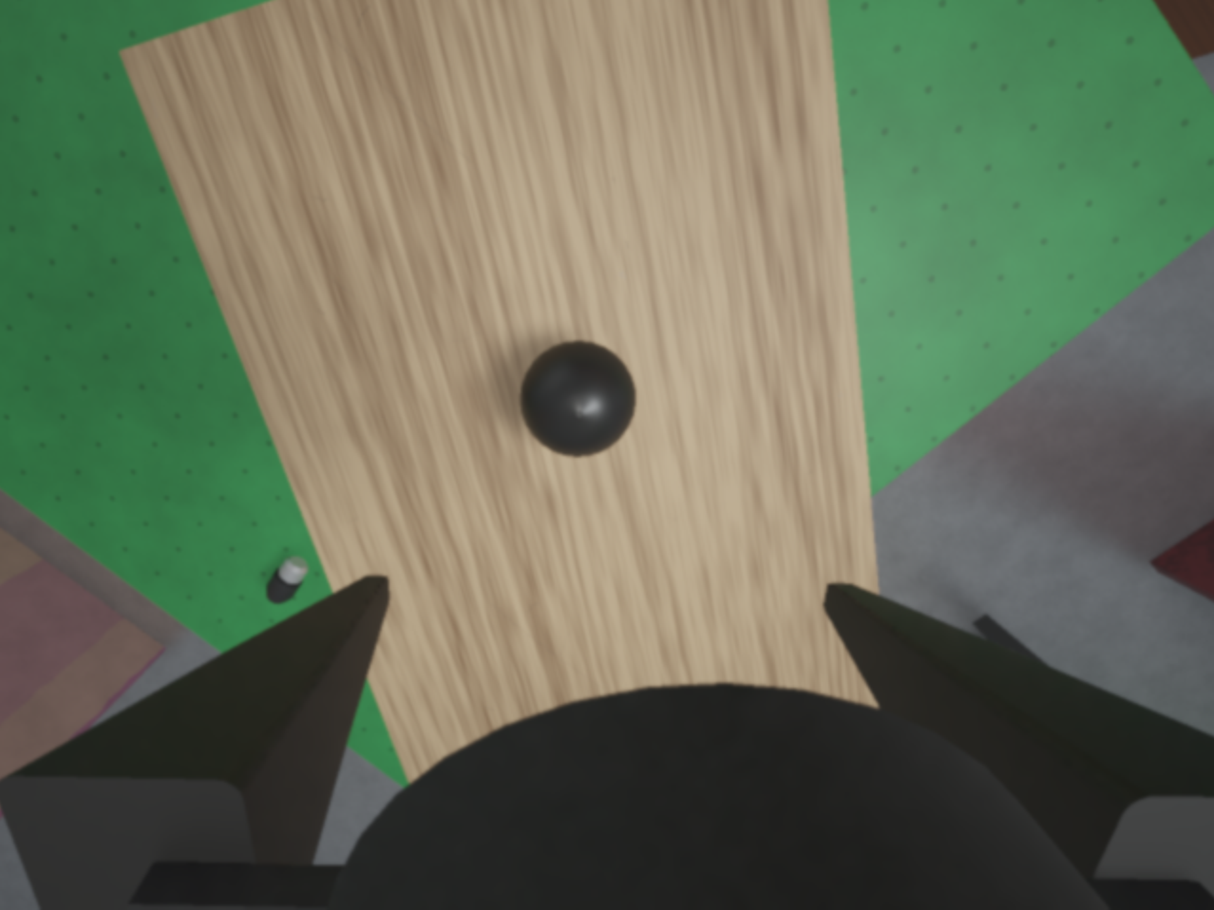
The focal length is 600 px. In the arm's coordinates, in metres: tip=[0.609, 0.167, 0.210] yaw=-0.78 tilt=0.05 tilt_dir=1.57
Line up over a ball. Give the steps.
Ball: at (578, 398)
Spot straight below the gripper: (579, 409)
Error right in the picture ≈ 0.000 m
Error up in the picture ≈ 0.006 m
Picture right, in the arm's axes = (cos(yaw), sin(yaw)) = (cos(-0.78), sin(-0.78)) = (0.711, -0.703)
Picture up, in the arm's axes = (-sin(yaw), cos(yaw)) = (0.703, 0.711)
Move = error right · picture right + error up · picture up = 0.000 · (0.711, -0.703) + 0.006 · (0.703, 0.711) = (0.004, 0.004) m
New position = tip + move = (0.609, 0.167) + (0.004, 0.004) = (0.613, 0.171) m
Distance to move = √(0.004² + 0.004²) = 0.006 m
Lined up to begin with (within 0.02 m)? 0.006 < 0.02, so yes
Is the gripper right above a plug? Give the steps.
Plug: at (285, 580)
Spot straight below the gripper: (579, 409)
Error right in the picture ≈ -0.192 m
Error up in the picture ≈ -0.136 m
Picture right, in the arm's axes = (cos(yaw), sin(yaw)) = (cos(-0.78), sin(-0.78)) = (0.711, -0.703)
Picture up, in the arm's axes = (-sin(yaw), cos(yaw)) = (0.703, 0.711)
Move = error right · picture right + error up · picture up = -0.192 · (0.711, -0.703) + (-0.136) · (0.703, 0.711) = (-0.232, 0.038) m
New position = tip + move = (0.609, 0.167) + (-0.232, 0.038) = (0.377, 0.205) m
Distance to move = √((-0.232)² + 0.038²) = 0.235 m
Lined up (within 0.02 m)? 0.235 ≥ 0.02, so no
